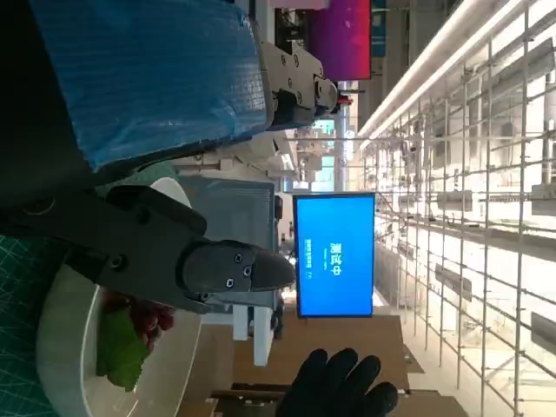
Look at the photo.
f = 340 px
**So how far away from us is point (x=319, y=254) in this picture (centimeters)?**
154.6 cm

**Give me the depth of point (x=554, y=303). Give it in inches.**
114.0 in

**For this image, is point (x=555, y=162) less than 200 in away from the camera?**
Yes

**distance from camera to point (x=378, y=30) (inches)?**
185.7 in

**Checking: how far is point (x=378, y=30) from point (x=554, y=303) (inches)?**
153.4 in

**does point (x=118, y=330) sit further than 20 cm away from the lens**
Yes

